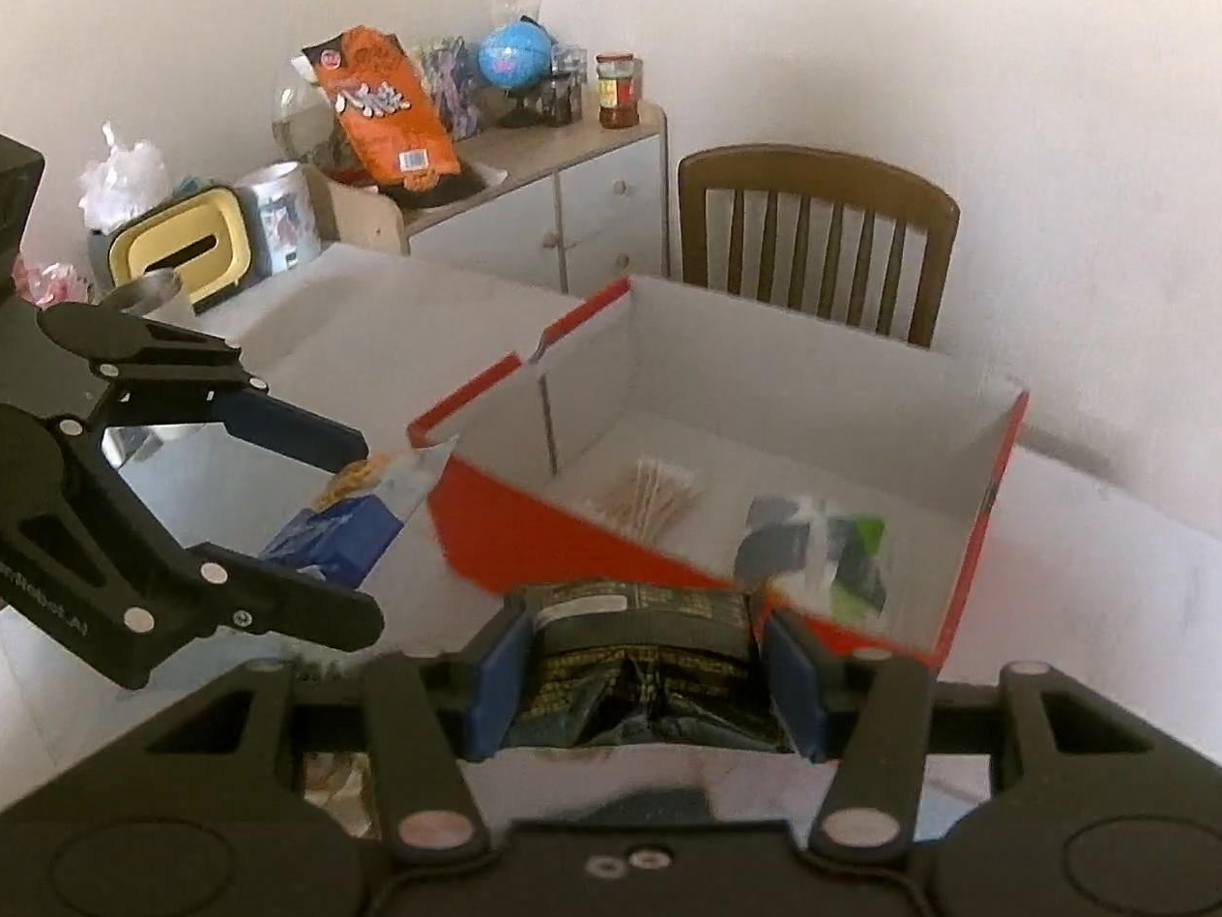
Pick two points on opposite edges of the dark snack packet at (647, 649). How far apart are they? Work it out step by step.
Physical size ≈ 3.3 cm
Edge pixels: (646, 742), (649, 585)
Size in the image = √((649 − 646)² + (742 − 585)²) = 157 px
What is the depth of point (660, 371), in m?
0.526
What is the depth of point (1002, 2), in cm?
78.8
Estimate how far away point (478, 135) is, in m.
1.233
